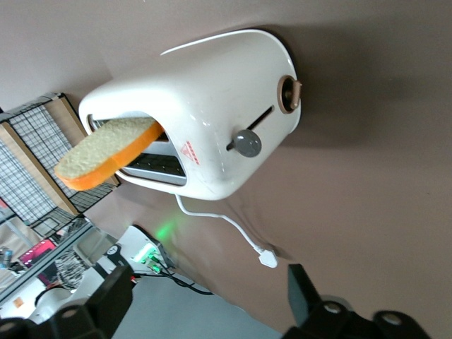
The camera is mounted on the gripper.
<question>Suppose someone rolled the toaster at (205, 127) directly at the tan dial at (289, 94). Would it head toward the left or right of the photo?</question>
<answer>Right</answer>
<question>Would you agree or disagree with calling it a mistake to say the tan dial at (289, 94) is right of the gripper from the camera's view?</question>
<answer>Disagree</answer>
